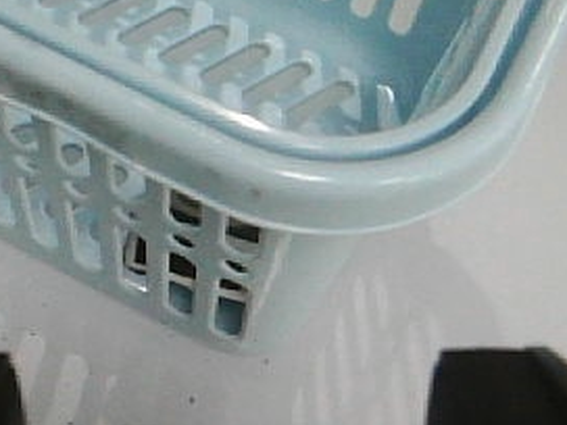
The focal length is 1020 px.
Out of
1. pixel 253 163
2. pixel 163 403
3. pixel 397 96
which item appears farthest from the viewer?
pixel 397 96

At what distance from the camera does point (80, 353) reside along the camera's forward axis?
0.395 m

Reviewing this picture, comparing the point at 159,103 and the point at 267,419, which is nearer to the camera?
the point at 159,103

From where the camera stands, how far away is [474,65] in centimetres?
25.7

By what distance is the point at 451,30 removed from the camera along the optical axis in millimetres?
433

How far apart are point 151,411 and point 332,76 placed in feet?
0.583

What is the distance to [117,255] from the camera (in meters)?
0.357

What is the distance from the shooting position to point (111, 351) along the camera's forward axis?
39.7 centimetres

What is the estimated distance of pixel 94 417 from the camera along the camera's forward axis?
0.384 metres

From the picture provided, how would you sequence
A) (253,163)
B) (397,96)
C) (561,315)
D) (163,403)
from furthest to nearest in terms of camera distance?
(397,96) > (561,315) > (163,403) > (253,163)

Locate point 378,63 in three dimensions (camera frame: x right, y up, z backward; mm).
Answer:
(44, 69, -475)

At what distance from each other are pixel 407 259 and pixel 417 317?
0.087ft

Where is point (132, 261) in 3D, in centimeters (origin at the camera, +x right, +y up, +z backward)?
(-5.4, -1.7, -36.3)

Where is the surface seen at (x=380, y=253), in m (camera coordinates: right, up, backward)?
(0.040, -0.017, -0.438)

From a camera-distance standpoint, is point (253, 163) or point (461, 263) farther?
point (461, 263)

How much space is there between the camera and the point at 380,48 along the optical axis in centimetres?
47.2

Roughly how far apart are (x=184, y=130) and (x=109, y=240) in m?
0.127

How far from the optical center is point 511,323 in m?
0.430

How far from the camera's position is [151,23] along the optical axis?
47.5 centimetres

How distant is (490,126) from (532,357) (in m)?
0.140

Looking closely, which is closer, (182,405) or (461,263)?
(182,405)

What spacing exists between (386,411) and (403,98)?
5.69 inches
